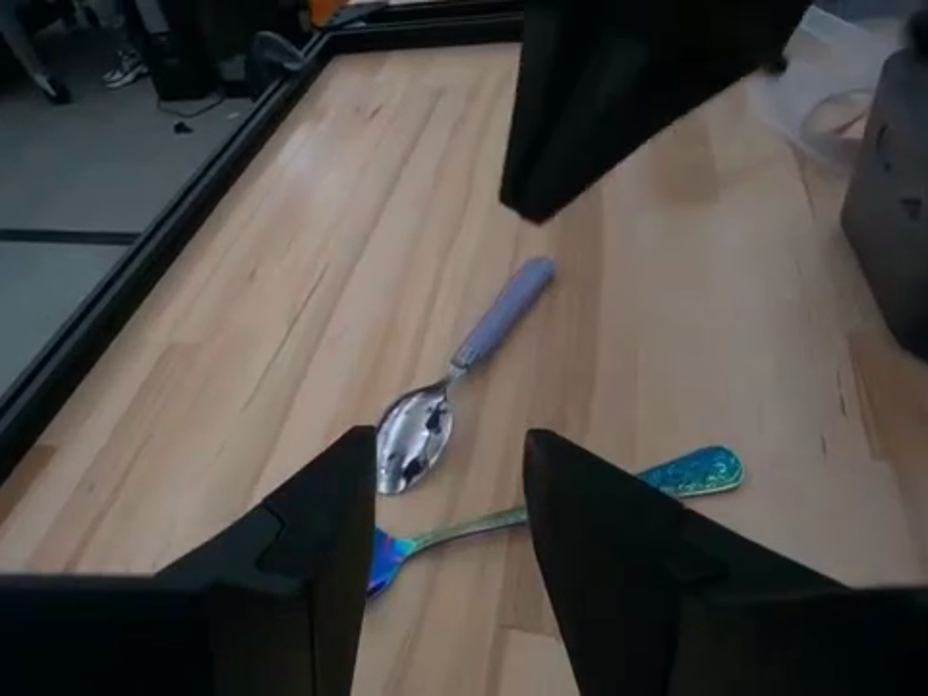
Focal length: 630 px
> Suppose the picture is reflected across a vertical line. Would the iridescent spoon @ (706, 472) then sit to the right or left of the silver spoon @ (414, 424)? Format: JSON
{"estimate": "left"}
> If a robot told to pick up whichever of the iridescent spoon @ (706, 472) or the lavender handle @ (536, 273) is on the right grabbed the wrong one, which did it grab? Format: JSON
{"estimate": "the lavender handle"}
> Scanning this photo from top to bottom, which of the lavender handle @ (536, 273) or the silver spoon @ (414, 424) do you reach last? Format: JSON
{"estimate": "the silver spoon"}
